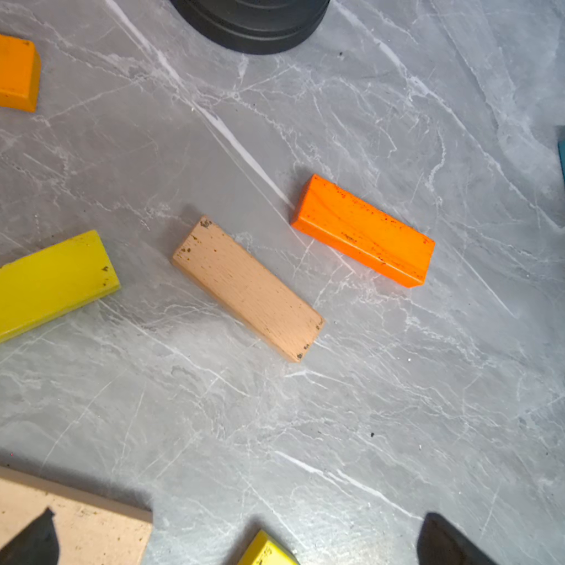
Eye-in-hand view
1. Compute the displacement from the fingertips to the cropped yellow bar seen at <26, 293> in the end-effector frame. (in m) Use signs: + is right and up and forward.
[-0.103, 0.020, 0.103]
2. Should the arm shift up or down, in the image from its camera, to be aimed at the bright orange bar seen at <335, 217>?
up
3. Which way must you shift to be aligned with the bright orange bar seen at <335, 217>: left or right?
right
4. Along the approach axis, how far is the bright orange bar seen at <335, 217> ahead of the jaws in m?
0.160
